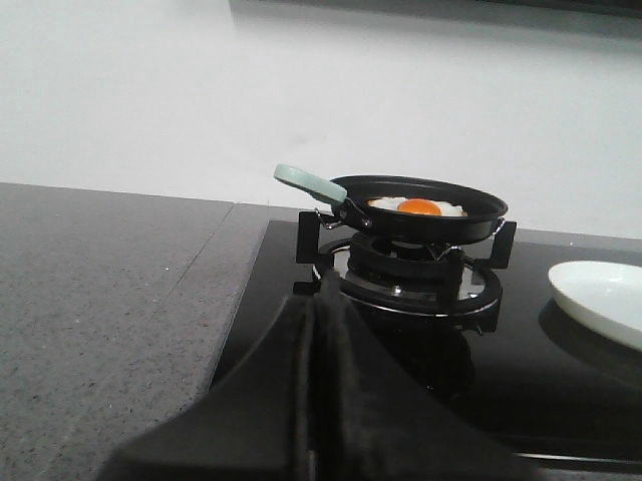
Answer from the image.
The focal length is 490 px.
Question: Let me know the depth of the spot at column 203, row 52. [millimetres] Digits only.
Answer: 683

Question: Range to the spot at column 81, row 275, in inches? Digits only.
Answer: 17.1

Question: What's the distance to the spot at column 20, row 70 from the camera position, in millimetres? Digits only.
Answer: 687

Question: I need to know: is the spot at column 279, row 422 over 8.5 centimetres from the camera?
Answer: no

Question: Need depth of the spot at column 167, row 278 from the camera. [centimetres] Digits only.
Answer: 44.4

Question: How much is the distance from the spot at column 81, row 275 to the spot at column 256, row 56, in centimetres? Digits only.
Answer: 39.0

